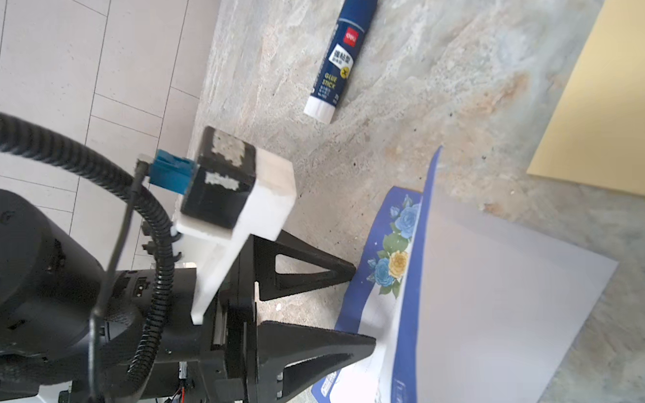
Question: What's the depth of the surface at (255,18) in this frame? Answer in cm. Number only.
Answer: 48.9

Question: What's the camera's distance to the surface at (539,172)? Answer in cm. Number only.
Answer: 17.7

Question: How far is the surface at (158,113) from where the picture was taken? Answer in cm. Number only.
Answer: 64.9

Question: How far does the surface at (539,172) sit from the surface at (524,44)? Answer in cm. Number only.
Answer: 6.8

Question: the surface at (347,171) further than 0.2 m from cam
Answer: yes

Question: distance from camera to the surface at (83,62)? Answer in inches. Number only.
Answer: 22.4

